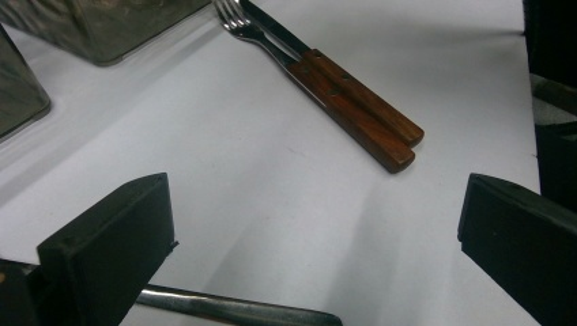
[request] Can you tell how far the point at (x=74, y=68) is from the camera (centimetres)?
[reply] 18.3 centimetres
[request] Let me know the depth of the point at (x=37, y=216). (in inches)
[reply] 4.9 inches
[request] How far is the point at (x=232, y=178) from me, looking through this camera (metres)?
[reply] 0.148 metres
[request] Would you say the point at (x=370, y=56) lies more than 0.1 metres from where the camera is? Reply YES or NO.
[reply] YES
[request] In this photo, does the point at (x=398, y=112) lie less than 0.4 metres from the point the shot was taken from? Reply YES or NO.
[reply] YES
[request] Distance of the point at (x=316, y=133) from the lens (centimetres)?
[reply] 17.3 centimetres
